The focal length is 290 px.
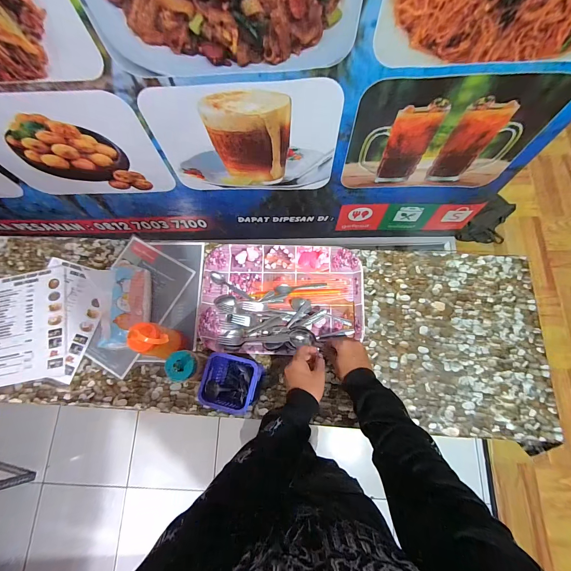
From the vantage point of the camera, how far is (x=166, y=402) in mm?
697

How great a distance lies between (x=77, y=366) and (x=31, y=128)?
72.4 cm

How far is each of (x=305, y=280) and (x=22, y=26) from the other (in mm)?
822

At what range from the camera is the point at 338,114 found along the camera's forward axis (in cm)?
86.2

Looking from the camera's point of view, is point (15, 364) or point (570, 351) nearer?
point (15, 364)

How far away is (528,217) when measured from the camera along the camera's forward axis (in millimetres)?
1696

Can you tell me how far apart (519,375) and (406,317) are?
0.942ft

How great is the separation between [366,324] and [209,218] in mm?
934

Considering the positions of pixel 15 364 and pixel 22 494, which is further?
pixel 22 494

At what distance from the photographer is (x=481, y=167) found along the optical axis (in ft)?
3.497

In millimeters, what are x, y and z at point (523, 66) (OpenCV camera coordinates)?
(567, -519, 740)

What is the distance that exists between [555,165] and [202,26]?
2042 mm

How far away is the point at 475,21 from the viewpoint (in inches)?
25.60

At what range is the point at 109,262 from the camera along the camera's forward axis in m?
0.815

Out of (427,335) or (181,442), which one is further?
(181,442)

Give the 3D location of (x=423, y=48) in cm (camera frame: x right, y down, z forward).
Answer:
(31.2, -53.5, 70.4)

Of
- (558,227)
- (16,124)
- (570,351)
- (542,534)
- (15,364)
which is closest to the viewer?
(15,364)

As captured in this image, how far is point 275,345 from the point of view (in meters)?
0.723

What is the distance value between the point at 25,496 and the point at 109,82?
1.700 meters

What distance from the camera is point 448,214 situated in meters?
1.344

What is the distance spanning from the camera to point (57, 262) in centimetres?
81.7

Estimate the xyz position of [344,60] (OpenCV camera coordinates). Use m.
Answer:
(0.140, -0.529, 0.731)

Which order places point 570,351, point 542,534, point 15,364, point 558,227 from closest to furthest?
point 15,364
point 542,534
point 570,351
point 558,227
